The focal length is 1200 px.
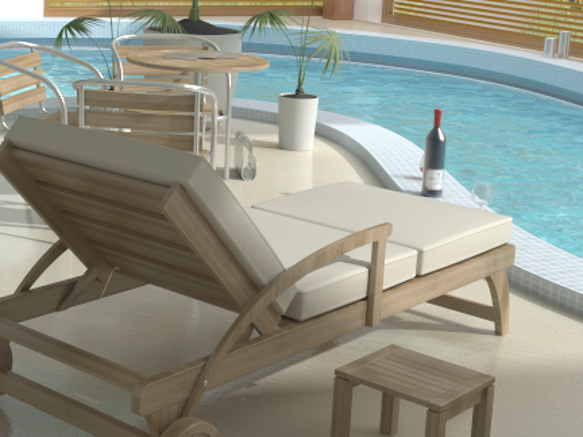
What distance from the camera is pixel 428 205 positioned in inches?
171

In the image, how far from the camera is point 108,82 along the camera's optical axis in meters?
4.88

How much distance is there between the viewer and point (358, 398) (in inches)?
148

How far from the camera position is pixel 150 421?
2.94 m

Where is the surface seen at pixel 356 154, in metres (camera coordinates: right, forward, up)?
(0.39, 7.34, 0.39)

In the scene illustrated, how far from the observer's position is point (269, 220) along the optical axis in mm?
4019

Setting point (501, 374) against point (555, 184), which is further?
point (555, 184)

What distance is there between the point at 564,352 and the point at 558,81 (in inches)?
307

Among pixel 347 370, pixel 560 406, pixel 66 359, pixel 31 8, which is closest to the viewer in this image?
pixel 66 359

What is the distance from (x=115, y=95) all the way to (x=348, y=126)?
3.08 metres

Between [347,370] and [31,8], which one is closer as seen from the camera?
[347,370]

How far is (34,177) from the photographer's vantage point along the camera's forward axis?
332cm

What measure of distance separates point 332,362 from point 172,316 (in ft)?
2.13

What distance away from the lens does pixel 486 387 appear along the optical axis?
10.8ft

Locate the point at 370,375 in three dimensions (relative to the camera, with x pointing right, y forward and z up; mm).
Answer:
(204, 3259, -411)

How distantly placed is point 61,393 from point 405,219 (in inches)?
51.3

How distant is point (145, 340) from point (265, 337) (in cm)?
94

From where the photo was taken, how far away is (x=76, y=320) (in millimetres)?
4222

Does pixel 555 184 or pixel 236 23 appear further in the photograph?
pixel 236 23

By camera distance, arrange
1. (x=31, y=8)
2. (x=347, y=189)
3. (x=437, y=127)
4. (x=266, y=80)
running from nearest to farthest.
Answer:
1. (x=347, y=189)
2. (x=437, y=127)
3. (x=266, y=80)
4. (x=31, y=8)

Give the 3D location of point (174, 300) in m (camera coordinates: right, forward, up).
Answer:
(-0.44, 4.51, -0.31)

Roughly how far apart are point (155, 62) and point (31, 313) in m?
2.33

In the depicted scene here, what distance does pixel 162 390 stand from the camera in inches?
116
